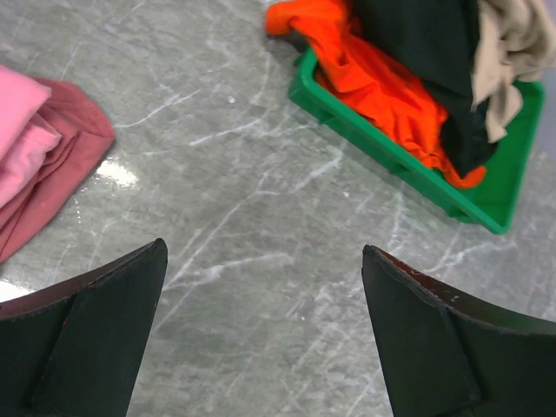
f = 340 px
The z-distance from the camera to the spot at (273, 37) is 38.0 centimeters.
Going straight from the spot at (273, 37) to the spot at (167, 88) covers 13.7 centimeters.
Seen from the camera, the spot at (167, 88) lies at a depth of 32.9 centimeters.
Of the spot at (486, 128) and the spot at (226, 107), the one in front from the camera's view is the spot at (226, 107).
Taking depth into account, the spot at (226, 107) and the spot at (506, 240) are 51.5 centimeters apart.
